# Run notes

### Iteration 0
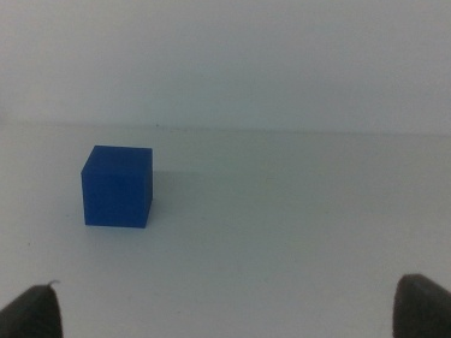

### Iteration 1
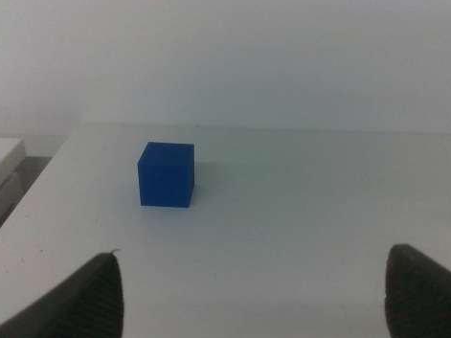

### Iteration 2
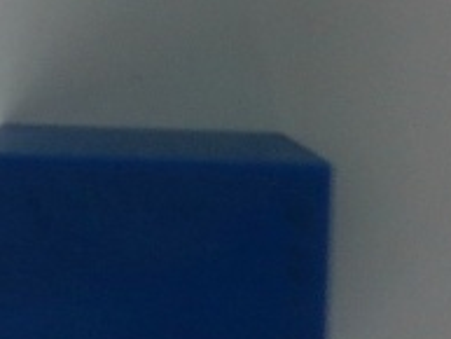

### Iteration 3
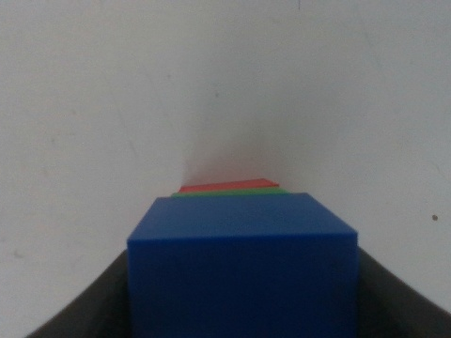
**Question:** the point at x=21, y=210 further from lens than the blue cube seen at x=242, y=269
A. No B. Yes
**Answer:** B

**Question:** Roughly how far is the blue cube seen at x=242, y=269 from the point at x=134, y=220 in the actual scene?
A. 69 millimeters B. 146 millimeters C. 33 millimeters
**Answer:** B

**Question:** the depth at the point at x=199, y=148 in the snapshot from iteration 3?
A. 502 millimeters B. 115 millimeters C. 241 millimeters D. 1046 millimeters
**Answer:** C

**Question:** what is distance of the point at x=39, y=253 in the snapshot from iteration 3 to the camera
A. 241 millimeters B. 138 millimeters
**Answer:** A

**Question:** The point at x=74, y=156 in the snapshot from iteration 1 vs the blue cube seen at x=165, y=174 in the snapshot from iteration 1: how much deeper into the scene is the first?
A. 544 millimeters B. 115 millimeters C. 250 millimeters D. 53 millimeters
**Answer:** B

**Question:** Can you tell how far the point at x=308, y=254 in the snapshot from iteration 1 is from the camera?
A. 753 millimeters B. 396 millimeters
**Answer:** B

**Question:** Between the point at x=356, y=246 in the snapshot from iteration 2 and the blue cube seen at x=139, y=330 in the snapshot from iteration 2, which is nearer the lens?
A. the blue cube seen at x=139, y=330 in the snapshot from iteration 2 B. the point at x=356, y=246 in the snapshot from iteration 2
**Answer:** A

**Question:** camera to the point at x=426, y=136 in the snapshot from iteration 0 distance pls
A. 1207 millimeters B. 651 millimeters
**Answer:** B

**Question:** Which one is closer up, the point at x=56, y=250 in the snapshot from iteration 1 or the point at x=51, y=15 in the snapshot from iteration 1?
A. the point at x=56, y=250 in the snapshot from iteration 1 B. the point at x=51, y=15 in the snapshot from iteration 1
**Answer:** A

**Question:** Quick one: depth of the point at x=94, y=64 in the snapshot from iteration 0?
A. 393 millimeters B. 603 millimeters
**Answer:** B

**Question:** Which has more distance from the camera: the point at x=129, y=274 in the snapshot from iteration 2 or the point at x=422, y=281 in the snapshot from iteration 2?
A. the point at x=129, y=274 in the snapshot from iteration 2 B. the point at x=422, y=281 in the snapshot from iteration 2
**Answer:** B

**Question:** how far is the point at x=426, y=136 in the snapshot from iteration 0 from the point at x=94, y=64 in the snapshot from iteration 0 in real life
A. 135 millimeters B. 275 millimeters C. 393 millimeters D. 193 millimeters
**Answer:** C

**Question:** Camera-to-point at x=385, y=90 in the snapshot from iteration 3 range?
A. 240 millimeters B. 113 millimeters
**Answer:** A

